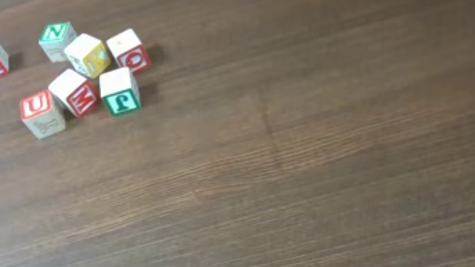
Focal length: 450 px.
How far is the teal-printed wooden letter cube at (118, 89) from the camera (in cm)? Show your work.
True span ≈ 4.1 cm
Opposite edges: (112, 70), (126, 112)
Apparent span = sqrt((126 - 112)^2 + (112 - 70)^2) = 44 px
Distance = focal length * true span / apparent span = 450 * 4.1 / 44 = 41.9 cm
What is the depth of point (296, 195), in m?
0.354
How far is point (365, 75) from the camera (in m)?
0.404
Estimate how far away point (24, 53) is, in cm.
52.4
